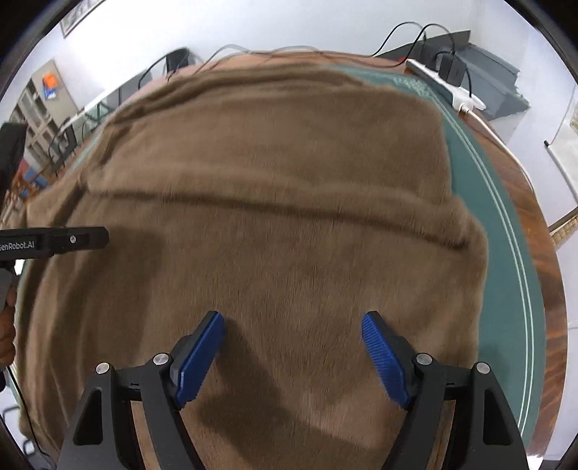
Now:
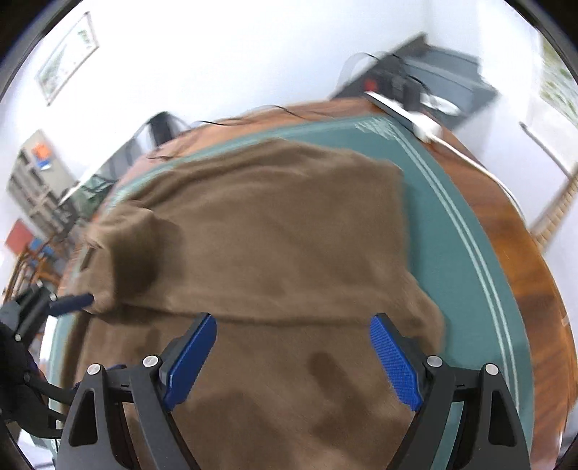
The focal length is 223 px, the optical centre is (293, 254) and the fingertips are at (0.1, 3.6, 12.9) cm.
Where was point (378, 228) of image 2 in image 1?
[422, 149]
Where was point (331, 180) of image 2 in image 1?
[373, 99]
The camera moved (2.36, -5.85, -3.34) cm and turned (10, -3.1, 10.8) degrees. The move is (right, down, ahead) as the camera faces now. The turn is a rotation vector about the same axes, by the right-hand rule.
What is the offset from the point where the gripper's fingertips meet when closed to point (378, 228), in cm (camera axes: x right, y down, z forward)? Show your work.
Same point in image 1: (422, 149)
Lens distortion: too large to triangulate
Depth ≈ 19.2 cm
Right of the camera ≈ 7.7 cm
Down from the camera ≈ -2.4 cm
From the fingertips = (right, down, depth) − fingertips = (7.7, -2.4, 19.2) − (0.1, 3.6, 12.9) = (7.6, -6.0, 6.3) cm
Between the fingers? no
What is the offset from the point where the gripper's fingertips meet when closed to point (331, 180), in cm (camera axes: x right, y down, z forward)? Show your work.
Same point in image 1: (373, 99)
Lens distortion: too large to triangulate
Depth ≈ 22.6 cm
Right of the camera ≈ 4.0 cm
Down from the camera ≈ -7.9 cm
From the fingertips = (right, down, depth) − fingertips = (4.0, -7.9, 22.6) − (0.1, 3.6, 12.9) = (3.9, -11.5, 9.7) cm
Between the fingers? no
